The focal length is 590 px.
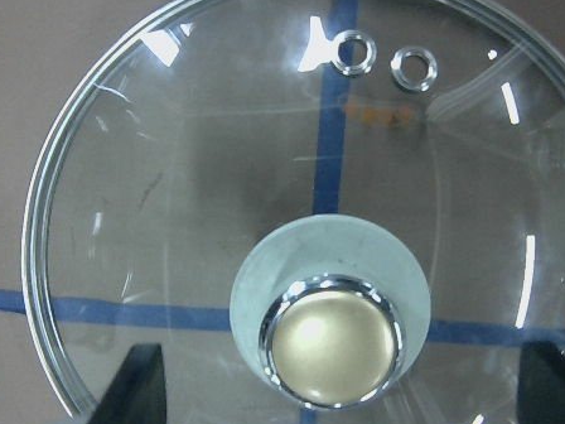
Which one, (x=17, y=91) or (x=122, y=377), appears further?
(x=17, y=91)

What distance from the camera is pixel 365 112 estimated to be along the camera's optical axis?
22.1cm

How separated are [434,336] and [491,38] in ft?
0.389

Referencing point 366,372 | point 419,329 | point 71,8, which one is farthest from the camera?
point 71,8

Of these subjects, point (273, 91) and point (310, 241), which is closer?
point (310, 241)

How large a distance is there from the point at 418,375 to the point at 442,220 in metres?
0.068

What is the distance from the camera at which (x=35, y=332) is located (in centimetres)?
24.3

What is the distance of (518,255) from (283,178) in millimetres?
99

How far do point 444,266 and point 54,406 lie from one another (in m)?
0.176

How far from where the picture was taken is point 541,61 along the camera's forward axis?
213 millimetres

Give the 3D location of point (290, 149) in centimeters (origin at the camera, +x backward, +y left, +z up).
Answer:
(-22.5, -0.3, 2.4)

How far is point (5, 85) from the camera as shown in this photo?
0.732 ft

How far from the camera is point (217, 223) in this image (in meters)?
0.233

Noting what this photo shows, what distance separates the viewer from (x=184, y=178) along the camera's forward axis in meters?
0.229

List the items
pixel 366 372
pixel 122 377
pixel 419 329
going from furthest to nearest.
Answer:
pixel 419 329, pixel 366 372, pixel 122 377

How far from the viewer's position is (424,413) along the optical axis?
0.821 feet

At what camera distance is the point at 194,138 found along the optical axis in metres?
0.225

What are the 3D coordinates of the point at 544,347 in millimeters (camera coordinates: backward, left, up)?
(-137, -62, -32)

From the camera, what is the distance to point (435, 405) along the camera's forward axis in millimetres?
249

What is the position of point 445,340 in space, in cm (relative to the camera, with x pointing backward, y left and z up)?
(-24.2, -6.7, -5.3)

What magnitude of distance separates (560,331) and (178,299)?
157 mm

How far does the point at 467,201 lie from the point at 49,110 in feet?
0.534

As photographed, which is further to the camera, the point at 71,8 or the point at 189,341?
the point at 189,341
